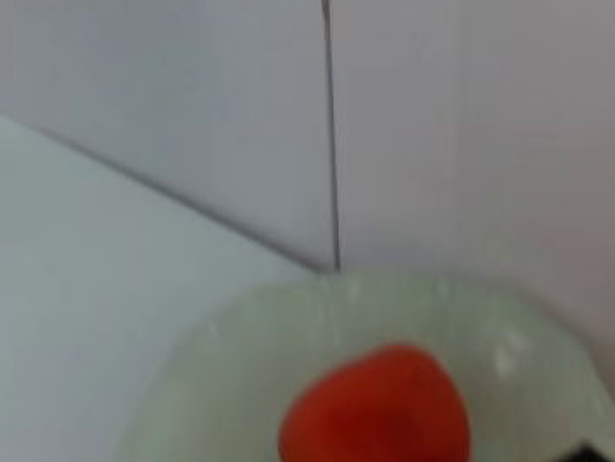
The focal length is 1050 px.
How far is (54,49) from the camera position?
79.1 cm

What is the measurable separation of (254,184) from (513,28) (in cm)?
24.3

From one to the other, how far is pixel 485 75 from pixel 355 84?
91mm

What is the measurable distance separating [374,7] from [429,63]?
0.141ft

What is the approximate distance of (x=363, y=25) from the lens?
556 millimetres

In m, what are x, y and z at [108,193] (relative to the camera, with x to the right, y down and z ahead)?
(-0.147, -0.028, 0.777)

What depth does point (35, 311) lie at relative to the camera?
0.651 m

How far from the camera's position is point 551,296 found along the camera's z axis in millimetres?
537

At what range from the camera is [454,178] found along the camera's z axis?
0.553m

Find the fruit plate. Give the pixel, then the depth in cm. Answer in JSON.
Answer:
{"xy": [204, 396], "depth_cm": 51.2}

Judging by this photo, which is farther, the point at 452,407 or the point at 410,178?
the point at 410,178

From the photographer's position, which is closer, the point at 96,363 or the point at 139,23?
the point at 96,363

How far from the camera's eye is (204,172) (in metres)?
0.719

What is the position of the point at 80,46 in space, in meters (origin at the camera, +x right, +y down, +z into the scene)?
(-0.165, -0.135, 0.763)

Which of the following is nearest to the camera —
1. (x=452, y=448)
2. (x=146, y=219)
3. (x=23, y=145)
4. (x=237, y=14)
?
(x=452, y=448)

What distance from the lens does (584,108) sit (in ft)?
1.567

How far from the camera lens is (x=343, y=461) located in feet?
1.532

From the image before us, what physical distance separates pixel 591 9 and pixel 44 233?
423mm
